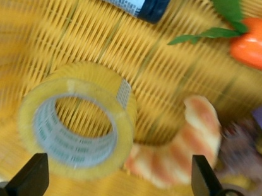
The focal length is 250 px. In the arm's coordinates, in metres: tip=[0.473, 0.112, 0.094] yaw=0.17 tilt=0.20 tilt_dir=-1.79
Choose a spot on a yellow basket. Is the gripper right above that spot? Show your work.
Yellow basket: pixel (17, 45)
Spot straight below the gripper: (131, 114)
Offset right in the image ≈ -0.120 m
Offset up in the image ≈ 0.058 m
Image right, in the arm's axes = (cos(yaw), sin(yaw)) = (cos(0.17), sin(0.17)) = (0.986, 0.169)
Image up, in the arm's axes = (-sin(yaw), cos(yaw)) = (-0.169, 0.986)
Move = offset right * image right + offset up * image up = -0.120 * (0.986, 0.169) + 0.058 * (-0.169, 0.986) = (-0.128, 0.037) m
Goal = tip + move = (0.473, 0.112) + (-0.128, 0.037) = (0.345, 0.149) m
Length of the move = sqrt((-0.128)^2 + 0.037^2) = 0.133 m
Lined up (within 0.02 m)? 0.133 >= 0.02, so no
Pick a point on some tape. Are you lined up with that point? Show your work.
Tape: pixel (79, 130)
Spot straight below the gripper: (131, 114)
Offset right in the image ≈ -0.068 m
Offset up in the image ≈ -0.046 m
Image right, in the arm's axes = (cos(yaw), sin(yaw)) = (cos(0.17), sin(0.17)) = (0.986, 0.169)
Image up, in the arm's axes = (-sin(yaw), cos(yaw)) = (-0.169, 0.986)
Move = offset right * image right + offset up * image up = -0.068 * (0.986, 0.169) + (-0.046) * (-0.169, 0.986) = (-0.059, -0.057) m
Goal = tip + move = (0.473, 0.112) + (-0.059, -0.057) = (0.414, 0.055) m
Length of the move = sqrt((-0.059)^2 + (-0.057)^2) = 0.082 m
Lined up (within 0.02 m)? 0.082 >= 0.02, so no
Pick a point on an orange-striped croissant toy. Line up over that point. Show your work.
Orange-striped croissant toy: pixel (187, 147)
Spot straight below the gripper: (131, 114)
Offset right in the image ≈ 0.056 m
Offset up in the image ≈ -0.043 m
Image right, in the arm's axes = (cos(yaw), sin(yaw)) = (cos(0.17), sin(0.17)) = (0.986, 0.169)
Image up, in the arm's axes = (-sin(yaw), cos(yaw)) = (-0.169, 0.986)
Move = offset right * image right + offset up * image up = 0.056 * (0.986, 0.169) + (-0.043) * (-0.169, 0.986) = (0.062, -0.033) m
Goal = tip + move = (0.473, 0.112) + (0.062, -0.033) = (0.535, 0.079) m
Length of the move = sqrt(0.062^2 + (-0.033)^2) = 0.070 m
Already lined up (within 0.02 m)? 0.070 >= 0.02, so no
